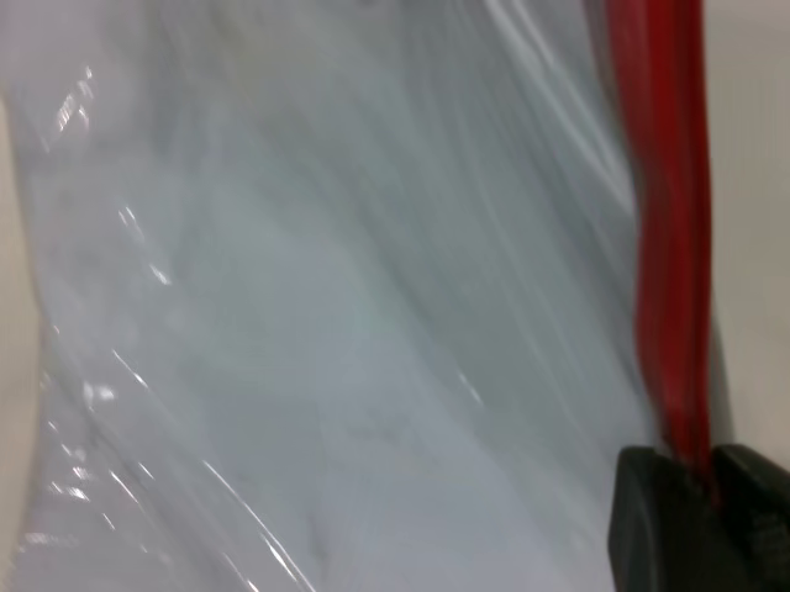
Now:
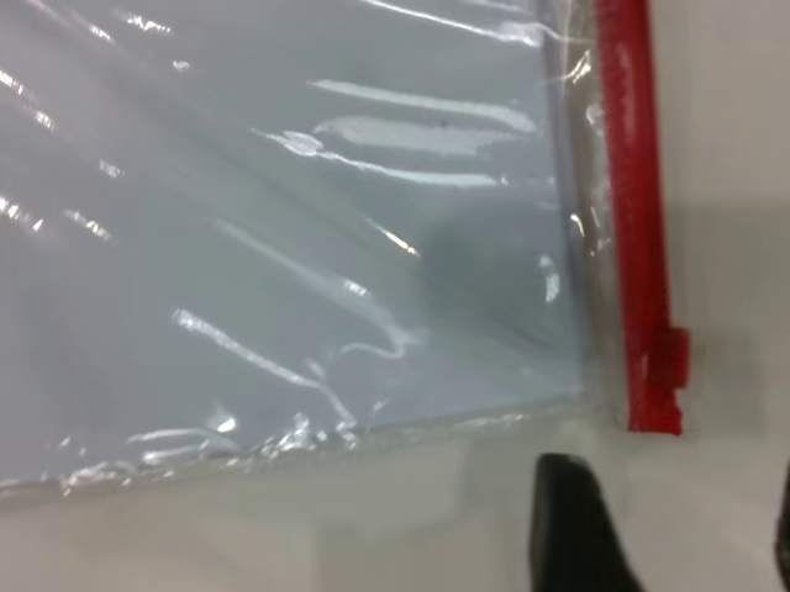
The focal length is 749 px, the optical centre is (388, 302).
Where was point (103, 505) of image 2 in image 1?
out of view
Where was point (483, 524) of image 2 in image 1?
out of view
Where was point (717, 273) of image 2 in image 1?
out of view
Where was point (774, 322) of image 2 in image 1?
out of view
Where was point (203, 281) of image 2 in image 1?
out of view
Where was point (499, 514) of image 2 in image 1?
out of view
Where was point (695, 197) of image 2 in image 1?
out of view
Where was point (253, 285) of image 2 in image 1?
out of view
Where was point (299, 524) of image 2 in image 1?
out of view
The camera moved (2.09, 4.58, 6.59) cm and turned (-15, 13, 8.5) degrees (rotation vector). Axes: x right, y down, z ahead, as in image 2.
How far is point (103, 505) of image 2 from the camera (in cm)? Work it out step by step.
In image 1: out of view, so can't triangulate
Estimated depth: about 16.8 cm
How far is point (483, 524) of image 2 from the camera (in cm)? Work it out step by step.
In image 1: out of view, so can't triangulate
Estimated depth: about 16.6 cm
